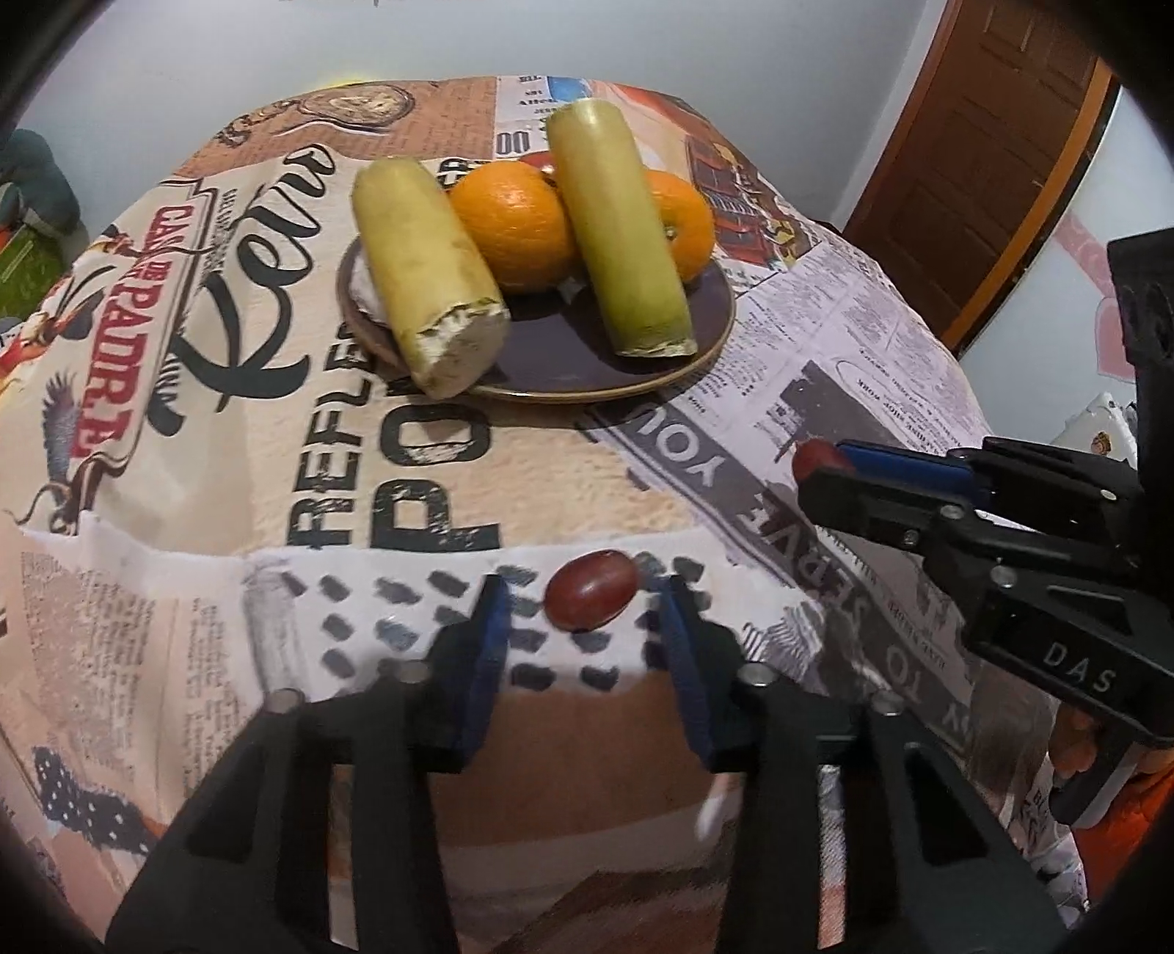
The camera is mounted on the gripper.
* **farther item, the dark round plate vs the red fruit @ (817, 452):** dark round plate
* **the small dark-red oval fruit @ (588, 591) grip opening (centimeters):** 1.9
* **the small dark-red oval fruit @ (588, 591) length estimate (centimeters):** 2.8
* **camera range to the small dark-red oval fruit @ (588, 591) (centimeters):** 11.8
